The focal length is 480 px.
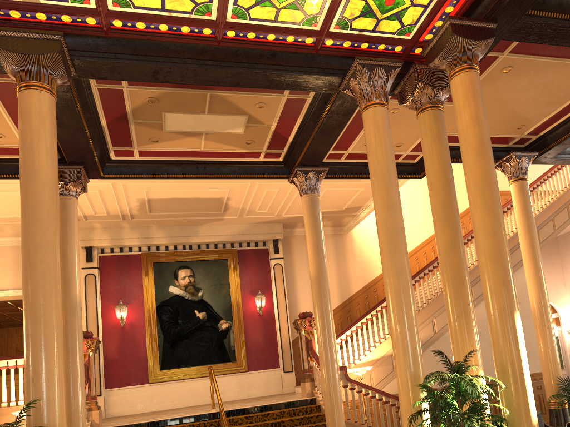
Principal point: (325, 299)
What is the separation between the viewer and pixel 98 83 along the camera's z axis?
6446mm

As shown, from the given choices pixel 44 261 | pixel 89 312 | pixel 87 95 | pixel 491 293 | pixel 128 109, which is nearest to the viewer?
pixel 44 261

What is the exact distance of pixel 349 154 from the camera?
9621 mm

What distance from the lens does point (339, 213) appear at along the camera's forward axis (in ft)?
44.6

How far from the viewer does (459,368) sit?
515cm

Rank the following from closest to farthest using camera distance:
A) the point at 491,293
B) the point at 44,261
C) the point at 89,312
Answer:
the point at 44,261 < the point at 491,293 < the point at 89,312

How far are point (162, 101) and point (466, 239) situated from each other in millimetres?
7570

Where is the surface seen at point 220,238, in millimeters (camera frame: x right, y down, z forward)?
(-2822, -1679, 13223)

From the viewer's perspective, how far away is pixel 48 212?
4907 mm

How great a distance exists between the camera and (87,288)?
40.3ft

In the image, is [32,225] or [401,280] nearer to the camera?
[32,225]

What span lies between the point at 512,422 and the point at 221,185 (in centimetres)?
793

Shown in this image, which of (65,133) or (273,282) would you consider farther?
(273,282)

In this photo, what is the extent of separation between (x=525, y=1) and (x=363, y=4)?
1.83m

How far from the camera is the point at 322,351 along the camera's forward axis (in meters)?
8.85

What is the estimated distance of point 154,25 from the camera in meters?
5.52

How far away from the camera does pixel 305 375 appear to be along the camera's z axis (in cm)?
997

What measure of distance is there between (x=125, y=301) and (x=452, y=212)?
9.36 metres

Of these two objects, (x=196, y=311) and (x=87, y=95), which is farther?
(x=196, y=311)

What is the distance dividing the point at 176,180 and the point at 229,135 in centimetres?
235

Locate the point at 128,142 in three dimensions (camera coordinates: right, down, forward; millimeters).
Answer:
(-3272, -2627, 8059)

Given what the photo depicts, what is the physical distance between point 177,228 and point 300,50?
7714mm

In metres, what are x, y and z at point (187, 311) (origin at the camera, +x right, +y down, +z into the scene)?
(-3.64, 0.31, 13.00)
